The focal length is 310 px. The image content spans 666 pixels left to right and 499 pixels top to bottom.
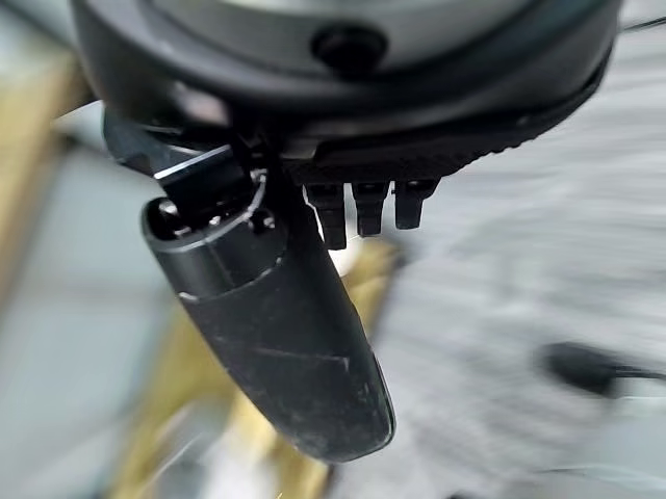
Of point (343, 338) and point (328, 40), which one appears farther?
point (343, 338)

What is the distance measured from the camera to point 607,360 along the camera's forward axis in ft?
1.66

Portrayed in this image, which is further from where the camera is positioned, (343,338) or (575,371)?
(575,371)

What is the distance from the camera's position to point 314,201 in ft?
0.40

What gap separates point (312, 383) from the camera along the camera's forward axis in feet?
0.23

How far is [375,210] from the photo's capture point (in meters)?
0.14

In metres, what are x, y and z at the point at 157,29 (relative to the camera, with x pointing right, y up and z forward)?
(-0.023, 0.030, 0.041)

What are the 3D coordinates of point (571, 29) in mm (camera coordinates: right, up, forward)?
(33, 31, 43)

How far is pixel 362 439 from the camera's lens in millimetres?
83

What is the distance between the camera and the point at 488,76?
0.148 ft

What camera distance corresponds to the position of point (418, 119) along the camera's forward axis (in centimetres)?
4.9

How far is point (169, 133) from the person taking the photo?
5.2 cm

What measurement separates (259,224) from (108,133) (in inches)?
1.23

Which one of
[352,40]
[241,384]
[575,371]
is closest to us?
[352,40]

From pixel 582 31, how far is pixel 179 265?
0.227 ft

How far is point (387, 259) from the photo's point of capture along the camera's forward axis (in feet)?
2.48

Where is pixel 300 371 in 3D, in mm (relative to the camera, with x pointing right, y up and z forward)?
(-7, -24, 67)

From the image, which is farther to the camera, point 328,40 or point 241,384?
point 241,384

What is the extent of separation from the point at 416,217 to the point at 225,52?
0.12m

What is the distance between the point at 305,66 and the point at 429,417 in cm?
74.6

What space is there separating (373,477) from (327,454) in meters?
0.75

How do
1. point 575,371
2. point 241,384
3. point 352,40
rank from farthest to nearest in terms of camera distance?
point 575,371 > point 241,384 > point 352,40

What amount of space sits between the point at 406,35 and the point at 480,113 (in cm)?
1.7
